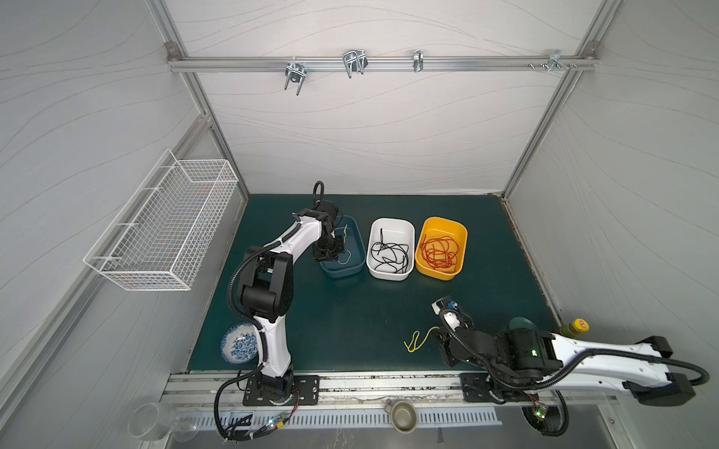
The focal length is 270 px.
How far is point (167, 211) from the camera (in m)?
0.73
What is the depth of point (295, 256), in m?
0.58
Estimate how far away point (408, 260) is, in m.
1.01
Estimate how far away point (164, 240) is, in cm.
69.0
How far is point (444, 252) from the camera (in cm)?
103.5
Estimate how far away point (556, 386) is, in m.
0.60
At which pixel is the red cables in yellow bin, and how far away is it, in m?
(441, 252), 1.044 m
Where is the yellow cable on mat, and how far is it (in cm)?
(420, 332), 69.9 cm
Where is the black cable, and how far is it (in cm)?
(394, 256), 102.9 cm
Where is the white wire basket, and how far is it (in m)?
(159, 245), 0.680 m
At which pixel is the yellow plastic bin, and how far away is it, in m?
(440, 251), 1.045 m
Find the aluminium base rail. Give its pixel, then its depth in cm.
(423, 388), 76.3 cm
